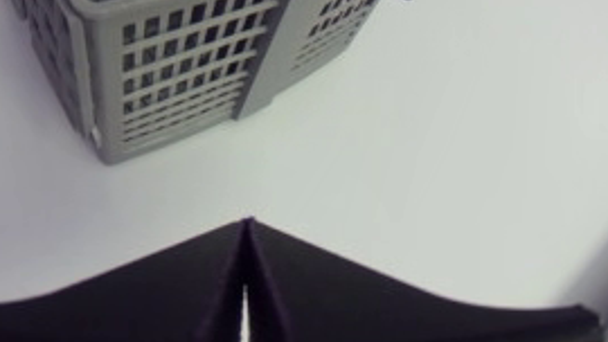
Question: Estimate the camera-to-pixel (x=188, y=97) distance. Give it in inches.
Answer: approximately 7.3in

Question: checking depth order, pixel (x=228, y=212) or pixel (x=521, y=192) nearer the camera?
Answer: pixel (x=228, y=212)

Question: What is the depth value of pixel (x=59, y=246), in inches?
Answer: approximately 7.7in

